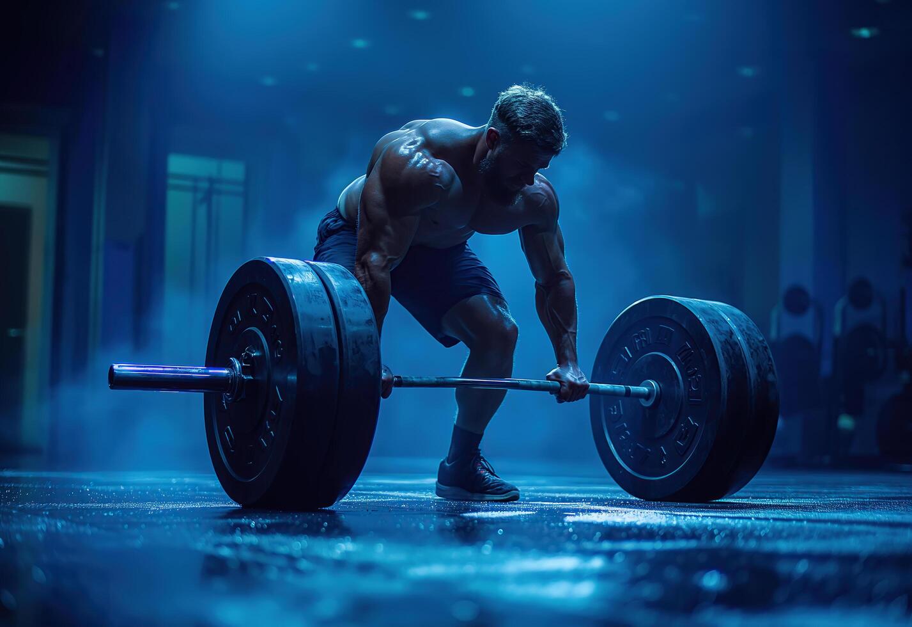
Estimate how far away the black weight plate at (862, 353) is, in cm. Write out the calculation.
Edges: (862, 323), (862, 383)
Actual size: about 36.8 cm
Apparent size = 383 - 323 = 60 px
Focal length: about 860 px
Depth = focal length * actual size / apparent size = 860 * 36.8 / 60 = 527.5 cm
